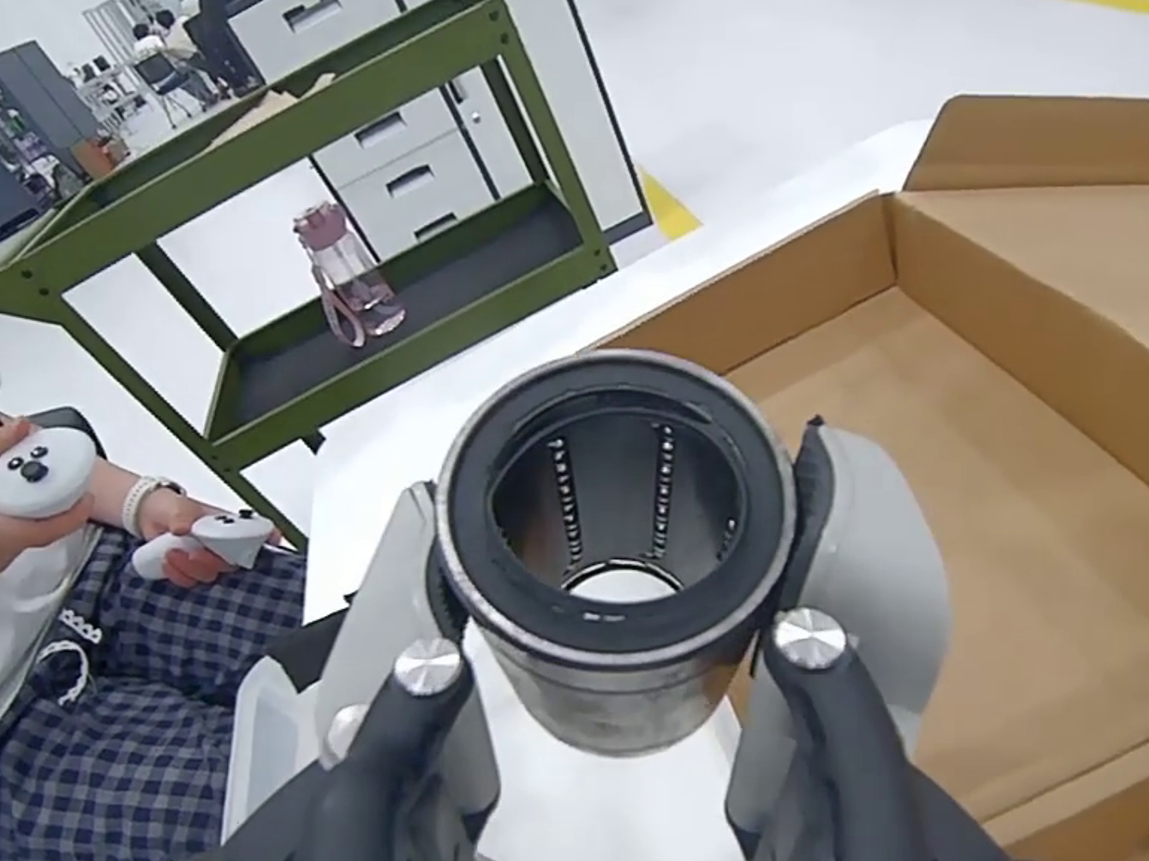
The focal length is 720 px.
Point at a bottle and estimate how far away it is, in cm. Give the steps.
Pixel: (360, 302)
Edge pixels: (307, 212), (376, 334)
Size in the image = sqrt((376 - 307)^2 + (334 - 212)^2) = 140 px
Physical size: about 20.6 cm
Depth = focal length * physical size / size in the image = 720 * 20.6 / 140 = 105.9 cm
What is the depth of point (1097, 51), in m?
1.769
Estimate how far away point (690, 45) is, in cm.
301.2
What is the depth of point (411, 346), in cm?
100.1
